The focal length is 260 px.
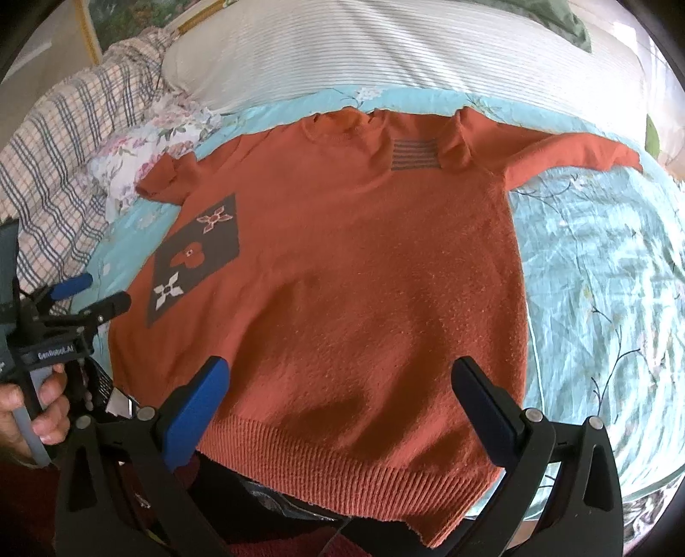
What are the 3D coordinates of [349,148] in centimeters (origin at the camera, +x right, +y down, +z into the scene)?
(1.3, -18.4, 32.7)

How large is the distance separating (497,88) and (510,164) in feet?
1.164

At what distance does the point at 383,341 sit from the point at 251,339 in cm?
10.3

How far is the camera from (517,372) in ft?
0.433

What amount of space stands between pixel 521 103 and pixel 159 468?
65.8 centimetres

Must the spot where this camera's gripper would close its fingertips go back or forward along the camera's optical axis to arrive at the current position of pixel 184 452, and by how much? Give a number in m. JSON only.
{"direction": "back", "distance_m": 0.068}

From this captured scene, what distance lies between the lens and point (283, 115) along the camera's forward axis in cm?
49.3

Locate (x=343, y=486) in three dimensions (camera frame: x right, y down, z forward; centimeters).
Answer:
(0.2, 11.9, 12.1)

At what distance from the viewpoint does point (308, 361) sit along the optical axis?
6.83 inches

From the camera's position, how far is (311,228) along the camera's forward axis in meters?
0.247

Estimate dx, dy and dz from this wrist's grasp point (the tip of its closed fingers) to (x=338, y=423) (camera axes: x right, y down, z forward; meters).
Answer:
(-0.002, 0.048, 0.015)

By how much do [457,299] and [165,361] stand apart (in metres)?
0.259

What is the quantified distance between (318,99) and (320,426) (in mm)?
606

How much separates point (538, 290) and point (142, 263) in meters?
0.507

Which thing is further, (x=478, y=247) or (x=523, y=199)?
(x=523, y=199)

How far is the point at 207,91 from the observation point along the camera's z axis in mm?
546

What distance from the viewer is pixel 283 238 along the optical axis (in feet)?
0.814

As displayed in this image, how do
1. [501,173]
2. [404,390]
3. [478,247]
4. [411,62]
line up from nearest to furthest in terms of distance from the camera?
[404,390] < [478,247] < [501,173] < [411,62]

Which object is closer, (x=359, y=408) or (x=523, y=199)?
(x=359, y=408)

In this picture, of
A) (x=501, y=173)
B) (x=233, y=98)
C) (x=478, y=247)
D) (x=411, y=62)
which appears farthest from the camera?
(x=233, y=98)

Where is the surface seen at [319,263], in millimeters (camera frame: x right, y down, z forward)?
(-18, -18, 223)

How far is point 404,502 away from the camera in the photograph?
0.356 feet

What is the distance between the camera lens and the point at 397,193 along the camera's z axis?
24.9 centimetres

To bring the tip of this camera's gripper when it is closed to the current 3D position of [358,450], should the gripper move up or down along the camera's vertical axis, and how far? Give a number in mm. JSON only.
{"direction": "down", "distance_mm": 60}

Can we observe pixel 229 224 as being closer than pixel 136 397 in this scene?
No

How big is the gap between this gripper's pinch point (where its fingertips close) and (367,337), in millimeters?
48

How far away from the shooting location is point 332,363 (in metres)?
0.168
